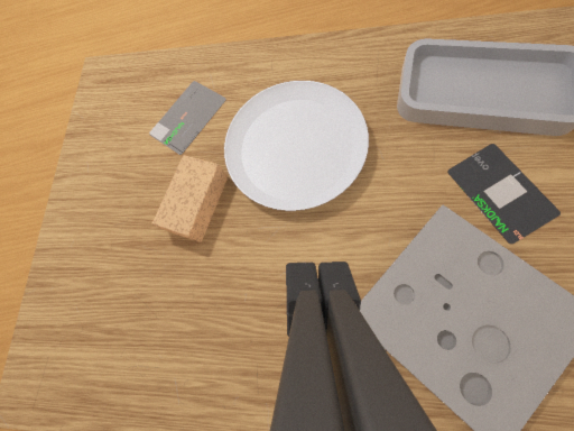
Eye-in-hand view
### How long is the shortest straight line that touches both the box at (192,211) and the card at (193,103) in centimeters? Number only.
2.5

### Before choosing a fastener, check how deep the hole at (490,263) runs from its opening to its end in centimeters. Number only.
0.5

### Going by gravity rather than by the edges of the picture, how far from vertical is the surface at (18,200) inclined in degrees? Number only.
90

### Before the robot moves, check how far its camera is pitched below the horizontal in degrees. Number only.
71

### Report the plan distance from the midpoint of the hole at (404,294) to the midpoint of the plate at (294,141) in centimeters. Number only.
17.7

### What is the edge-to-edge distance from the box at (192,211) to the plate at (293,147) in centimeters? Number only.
0.5

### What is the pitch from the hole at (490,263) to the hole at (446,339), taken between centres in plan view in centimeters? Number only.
7.5

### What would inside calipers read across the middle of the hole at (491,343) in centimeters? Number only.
2.8

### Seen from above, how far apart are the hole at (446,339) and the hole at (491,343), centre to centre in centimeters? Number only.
3.3

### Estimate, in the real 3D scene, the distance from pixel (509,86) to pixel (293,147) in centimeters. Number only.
22.2

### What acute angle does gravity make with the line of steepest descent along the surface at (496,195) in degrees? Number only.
90

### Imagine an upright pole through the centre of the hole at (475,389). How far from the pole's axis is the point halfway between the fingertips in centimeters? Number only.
12.9

